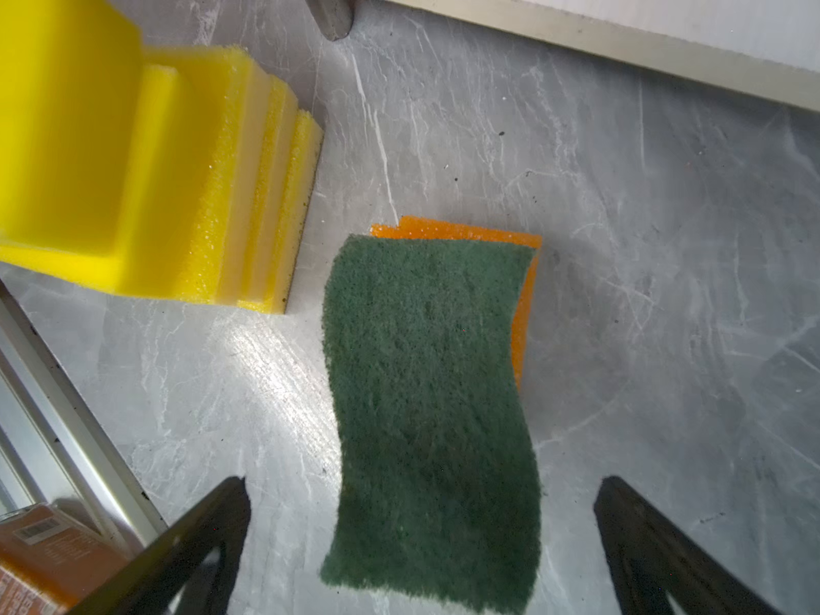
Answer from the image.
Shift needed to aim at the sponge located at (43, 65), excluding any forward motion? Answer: 12.2 cm left, then 10.2 cm up
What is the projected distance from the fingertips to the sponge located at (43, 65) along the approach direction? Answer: 6.3 cm
